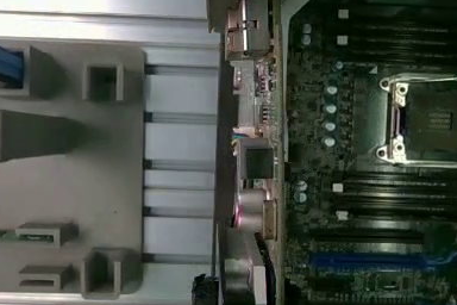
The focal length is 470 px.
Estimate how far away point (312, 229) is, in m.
0.378
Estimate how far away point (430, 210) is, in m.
0.377
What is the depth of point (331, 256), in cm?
37.8
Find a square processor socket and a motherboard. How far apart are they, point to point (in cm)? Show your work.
Square processor socket: at (437, 126), depth ≈ 37.5 cm
Motherboard: at (445, 174), depth ≈ 37.7 cm
Gap across the image ≈ 3.9 cm
Depth gap = 37.7 - 37.5 = 0.2 cm
Total distance = √(gap across the image² + depth gap²) = √(3.9² + 0.2²) = 3.9 cm
